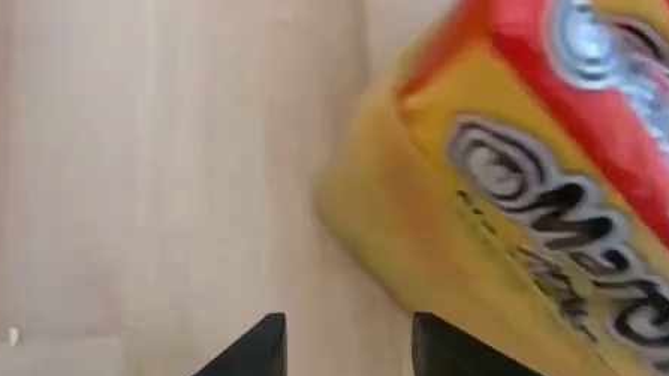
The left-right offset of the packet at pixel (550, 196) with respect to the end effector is 1.7 in right.
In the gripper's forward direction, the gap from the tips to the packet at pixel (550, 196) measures 0.3 in.
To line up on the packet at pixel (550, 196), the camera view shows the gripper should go up.
